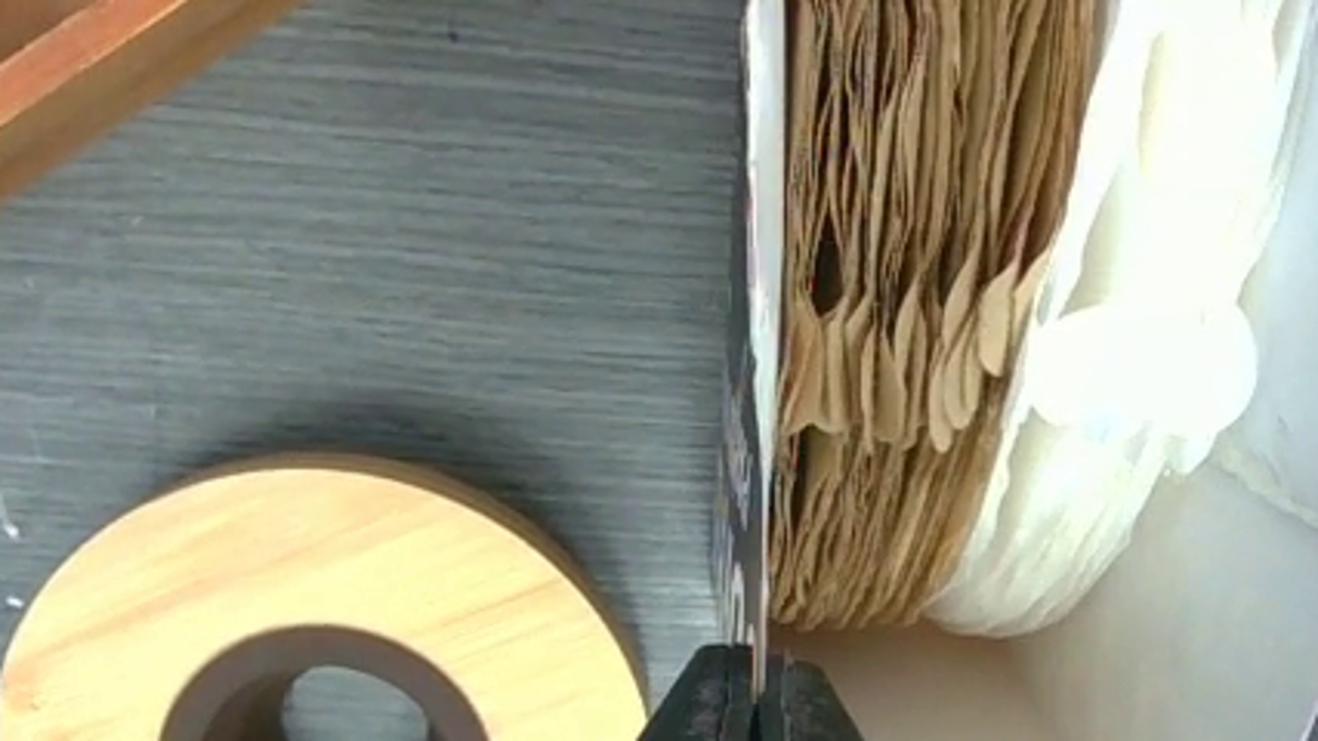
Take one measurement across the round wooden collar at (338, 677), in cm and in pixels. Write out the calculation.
Real size ≈ 11.3 cm
Edge pixels: (1, 677), (637, 677)
Size in the image = 637 − 1 = 636 px
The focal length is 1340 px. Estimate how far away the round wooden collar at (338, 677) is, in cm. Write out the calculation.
Distance from the camera = focal length × real size ÷ size in the image = 1340 × 11.3 ÷ 636 = 23.8 cm
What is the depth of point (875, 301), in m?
0.143
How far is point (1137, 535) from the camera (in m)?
0.170
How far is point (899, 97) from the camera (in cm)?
13.6
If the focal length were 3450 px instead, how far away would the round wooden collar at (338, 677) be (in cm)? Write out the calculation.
Distance from the camera = focal length × real size ÷ size in the image = 3450 × 11.3 ÷ 636 = 61.3 cm
